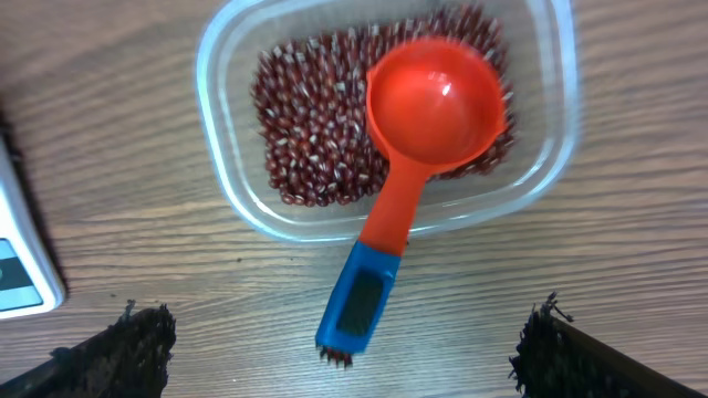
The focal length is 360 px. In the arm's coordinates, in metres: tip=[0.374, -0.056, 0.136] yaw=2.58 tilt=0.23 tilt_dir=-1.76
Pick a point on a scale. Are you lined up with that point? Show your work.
Scale: at (33, 293)
Where the gripper would land: (364, 247)
Gap right in the image ≈ -0.244 m
Gap up in the image ≈ -0.071 m
Image right, in the arm's axes = (cos(yaw), sin(yaw)) = (cos(2.58), sin(2.58)) = (-0.846, 0.533)
Image up, in the arm's axes = (-sin(yaw), cos(yaw)) = (-0.533, -0.846)
Move = gap right × image right + gap up × image up = -0.244 × (-0.846, 0.533) + (-0.071) × (-0.533, -0.846) = (0.244, -0.070) m
New position = tip + move = (0.374, -0.056) + (0.244, -0.070) = (0.618, -0.126) m
Length of the move = √(0.244² + (-0.070)²) = 0.254 m
Lined up (within 0.02 m)? 0.254 ≥ 0.02, so no
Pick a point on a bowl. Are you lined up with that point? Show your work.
Bowl: at (251, 25)
Where the gripper would land: (364, 247)
Gap right in the image ≈ -0.053 m
Gap up in the image ≈ 0.095 m
Image right, in the arm's axes = (cos(yaw), sin(yaw)) = (cos(2.58), sin(2.58)) = (-0.846, 0.533)
Image up, in the arm's axes = (-sin(yaw), cos(yaw)) = (-0.533, -0.846)
Move = gap right × image right + gap up × image up = -0.053 × (-0.846, 0.533) + 0.095 × (-0.533, -0.846) = (-0.006, -0.109) m
New position = tip + move = (0.374, -0.056) + (-0.006, -0.109) = (0.368, -0.165) m
Length of the move = √((-0.006)² + (-0.109)²) = 0.109 m
Lined up (within 0.02 m)? 0.109 ≥ 0.02, so no
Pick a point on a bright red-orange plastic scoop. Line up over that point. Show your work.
Bright red-orange plastic scoop: at (434, 94)
Where the gripper would land: (364, 247)
Gap right in the image ≈ 0.033 m
Gap up in the image ≈ 0.067 m
Image right, in the arm's axes = (cos(yaw), sin(yaw)) = (cos(2.58), sin(2.58)) = (-0.846, 0.533)
Image up, in the arm's axes = (-sin(yaw), cos(yaw)) = (-0.533, -0.846)
Move = gap right × image right + gap up × image up = 0.033 × (-0.846, 0.533) + 0.067 × (-0.533, -0.846) = (-0.064, -0.039) m
New position = tip + move = (0.374, -0.056) + (-0.064, -0.039) = (0.310, -0.095) m
Length of the move = √((-0.064)² + (-0.039)²) = 0.075 m
Lined up before moving (within 0.02 m)? 0.075 ≥ 0.02, so no
